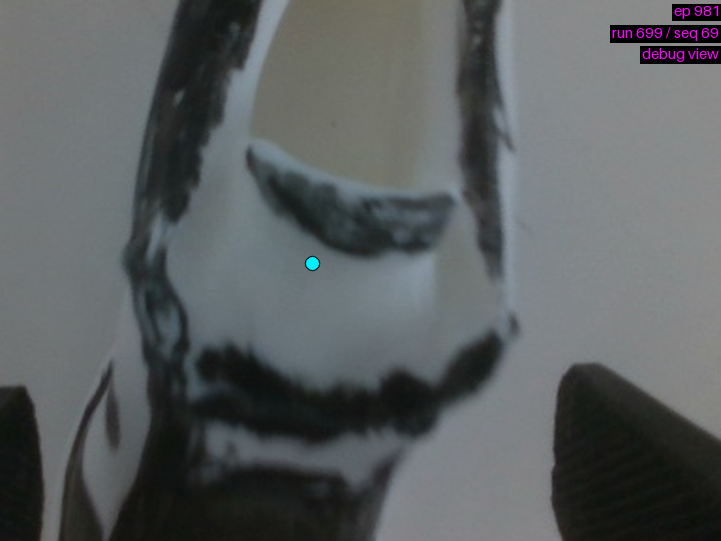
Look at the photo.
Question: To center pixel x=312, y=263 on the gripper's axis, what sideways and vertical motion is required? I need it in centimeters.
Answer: 0.2 centimeters right and 2.3 centimeters up should do it.

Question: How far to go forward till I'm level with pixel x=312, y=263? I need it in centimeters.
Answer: 1.1 centimeters along the approach axis.

